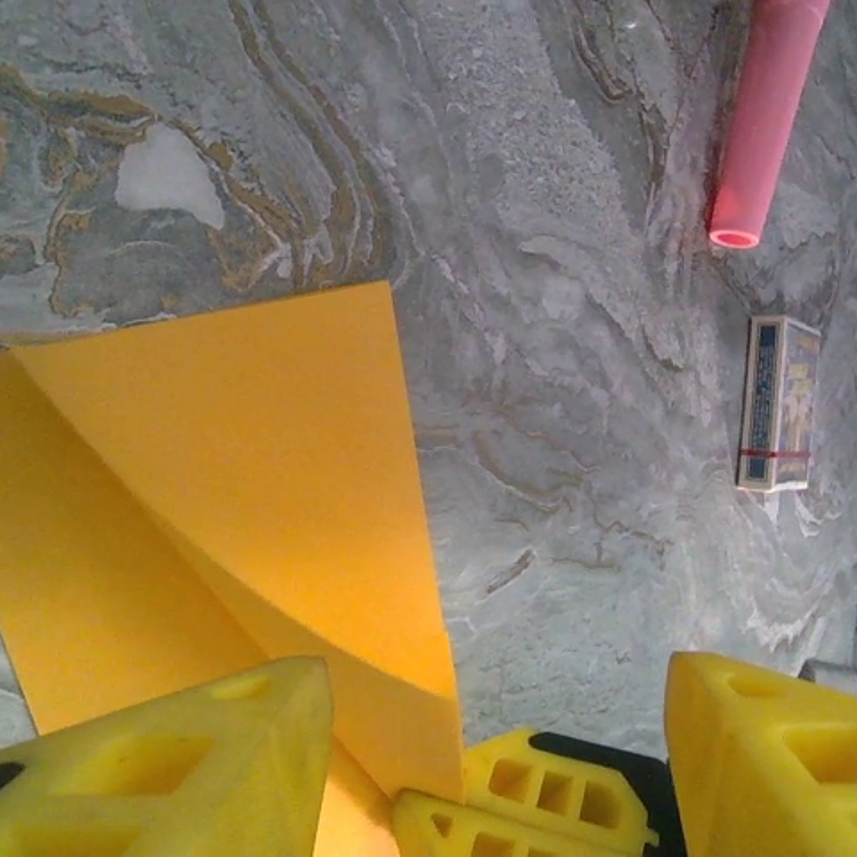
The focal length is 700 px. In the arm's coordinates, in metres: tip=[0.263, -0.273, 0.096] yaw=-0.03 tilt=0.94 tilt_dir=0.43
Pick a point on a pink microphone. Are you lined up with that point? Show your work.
Pink microphone: at (784, 25)
Spot straight below the gripper: (194, 580)
Error right in the picture ≈ 0.254 m
Error up in the picture ≈ 0.192 m
Picture right, in the arm's axes = (cos(yaw), sin(yaw)) = (cos(-0.03), sin(-0.03)) = (1.000, -0.030)
Picture up, in the arm's axes = (-sin(yaw), cos(yaw)) = (0.030, 1.000)
Move = error right × picture right + error up × picture up = 0.254 × (1.000, -0.030) + 0.192 × (0.030, 1.000) = (0.260, 0.184) m
Goal = tip + move = (0.263, -0.273) + (0.260, 0.184) = (0.523, -0.089) m
Length of the move = √(0.260² + 0.184²) = 0.319 m
Lined up (within 0.02 m)? 0.319 ≥ 0.02, so no
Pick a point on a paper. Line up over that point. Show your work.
Paper: at (184, 495)
Spot straight below the gripper: (194, 580)
Error right in the picture ≈ -0.002 m
Error up in the picture ≈ 0.018 m
Picture right, in the arm's axes = (cos(yaw), sin(yaw)) = (cos(-0.03), sin(-0.03)) = (1.000, -0.030)
Picture up, in the arm's axes = (-sin(yaw), cos(yaw)) = (0.030, 1.000)
Move = error right × picture right + error up × picture up = -0.002 × (1.000, -0.030) + 0.018 × (0.030, 1.000) = (-0.001, 0.018) m
Goal = tip + move = (0.263, -0.273) + (-0.001, 0.018) = (0.262, -0.255) m
Length of the move = √((-0.001)² + 0.018²) = 0.018 m
Already lined up (within 0.02 m)? 0.018 < 0.02, so yes
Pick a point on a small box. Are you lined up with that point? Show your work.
Small box: at (784, 347)
Spot straight below the gripper: (194, 580)
Error right in the picture ≈ 0.297 m
Error up in the picture ≈ 0.054 m
Picture right, in the arm's axes = (cos(yaw), sin(yaw)) = (cos(-0.03), sin(-0.03)) = (1.000, -0.030)
Picture up, in the arm's axes = (-sin(yaw), cos(yaw)) = (0.030, 1.000)
Move = error right × picture right + error up × picture up = 0.297 × (1.000, -0.030) + 0.054 × (0.030, 1.000) = (0.299, 0.045) m
Goal = tip + move = (0.263, -0.273) + (0.299, 0.045) = (0.562, -0.228) m
Length of the move = √(0.299² + 0.045²) = 0.302 m
Lined up (within 0.02 m)? 0.302 ≥ 0.02, so no
